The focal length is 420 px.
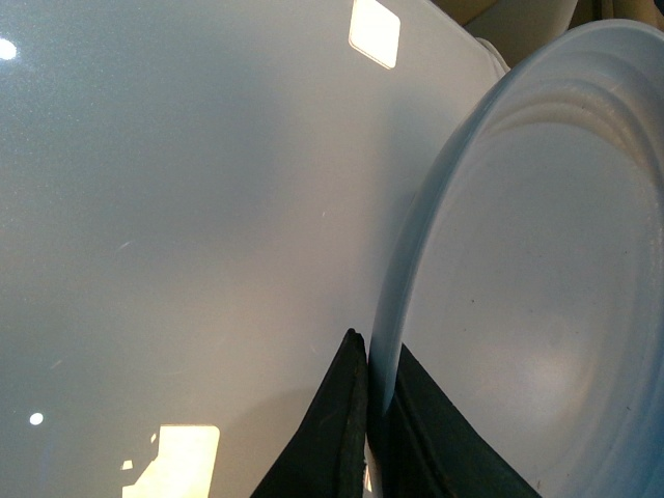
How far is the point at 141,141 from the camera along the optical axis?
1.051 feet

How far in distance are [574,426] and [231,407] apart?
10.04 inches

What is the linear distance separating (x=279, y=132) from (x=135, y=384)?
0.25 meters

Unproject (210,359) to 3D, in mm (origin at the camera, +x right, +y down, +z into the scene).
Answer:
(-97, 85, 332)

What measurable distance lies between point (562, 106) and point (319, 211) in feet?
0.94

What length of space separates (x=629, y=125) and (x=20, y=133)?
34.3 cm

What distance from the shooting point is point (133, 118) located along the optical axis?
31.8cm

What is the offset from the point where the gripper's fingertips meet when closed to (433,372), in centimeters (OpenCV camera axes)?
(2.1, 1.4, 2.0)

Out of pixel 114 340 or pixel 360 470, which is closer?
pixel 360 470

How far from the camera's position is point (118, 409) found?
0.29 metres

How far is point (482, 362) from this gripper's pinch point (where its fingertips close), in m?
0.05

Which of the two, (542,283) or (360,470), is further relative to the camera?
(542,283)

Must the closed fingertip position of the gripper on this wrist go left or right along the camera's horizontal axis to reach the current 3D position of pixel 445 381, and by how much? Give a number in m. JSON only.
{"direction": "right", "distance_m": 0.025}

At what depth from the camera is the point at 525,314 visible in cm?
14.0

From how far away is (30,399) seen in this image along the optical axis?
262mm

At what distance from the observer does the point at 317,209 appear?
0.41 meters

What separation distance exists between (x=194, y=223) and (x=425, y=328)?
0.865ft

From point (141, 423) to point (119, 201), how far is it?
0.16m

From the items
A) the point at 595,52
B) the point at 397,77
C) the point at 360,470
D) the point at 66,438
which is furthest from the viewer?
the point at 397,77

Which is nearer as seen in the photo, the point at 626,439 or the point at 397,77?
the point at 626,439

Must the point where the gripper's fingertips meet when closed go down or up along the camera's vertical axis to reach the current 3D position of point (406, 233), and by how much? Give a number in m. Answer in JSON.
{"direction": "up", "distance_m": 0.026}

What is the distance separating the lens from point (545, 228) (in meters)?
0.14

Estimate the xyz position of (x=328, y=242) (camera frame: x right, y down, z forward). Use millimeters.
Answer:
(-3, -12, 412)

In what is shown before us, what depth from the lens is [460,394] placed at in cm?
12.8

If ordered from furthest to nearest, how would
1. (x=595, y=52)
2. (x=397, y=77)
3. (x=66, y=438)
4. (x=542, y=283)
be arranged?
1. (x=397, y=77)
2. (x=66, y=438)
3. (x=542, y=283)
4. (x=595, y=52)

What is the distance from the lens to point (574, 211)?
0.15m

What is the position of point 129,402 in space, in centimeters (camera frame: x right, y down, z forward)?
(-14.5, 10.6, 29.5)
